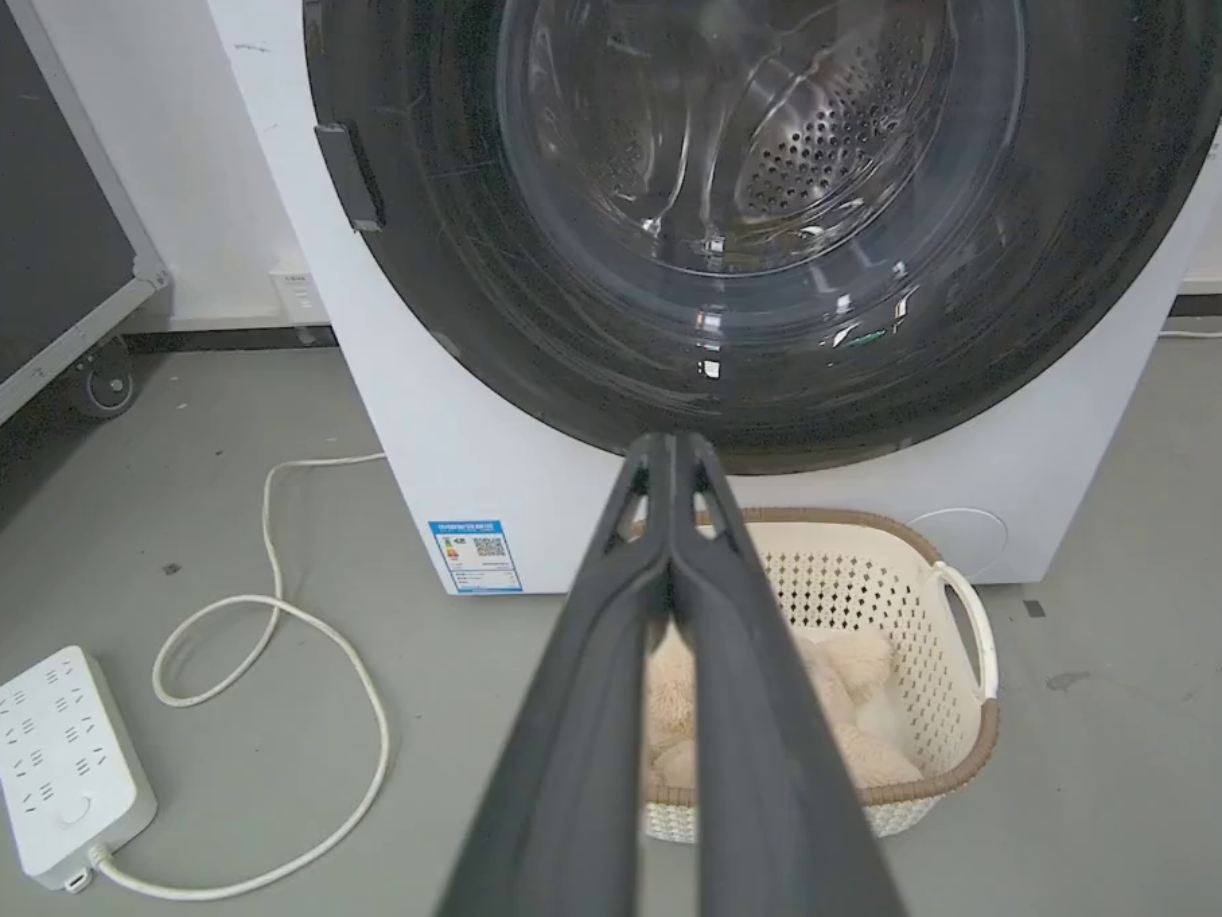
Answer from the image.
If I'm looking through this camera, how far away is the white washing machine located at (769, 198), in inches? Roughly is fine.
around 18 inches
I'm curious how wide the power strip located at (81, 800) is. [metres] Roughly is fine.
around 0.11 metres
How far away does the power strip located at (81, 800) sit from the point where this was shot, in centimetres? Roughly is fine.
around 53 centimetres
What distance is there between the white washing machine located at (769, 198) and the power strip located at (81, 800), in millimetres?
around 747 millimetres
